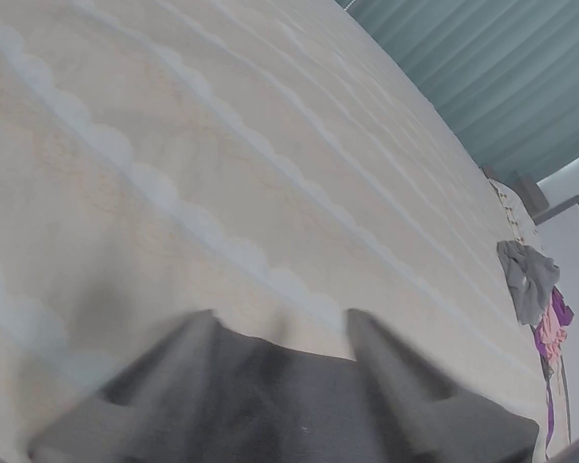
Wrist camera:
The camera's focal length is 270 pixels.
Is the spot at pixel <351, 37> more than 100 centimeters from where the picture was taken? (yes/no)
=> no
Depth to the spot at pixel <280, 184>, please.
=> 17 centimeters
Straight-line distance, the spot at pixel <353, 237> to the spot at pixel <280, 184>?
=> 7 centimeters
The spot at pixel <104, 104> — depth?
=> 10 centimeters
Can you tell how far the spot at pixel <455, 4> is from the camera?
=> 89 centimeters
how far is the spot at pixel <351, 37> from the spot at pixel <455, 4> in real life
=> 95 centimeters
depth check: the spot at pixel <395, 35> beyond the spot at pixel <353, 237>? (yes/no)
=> yes
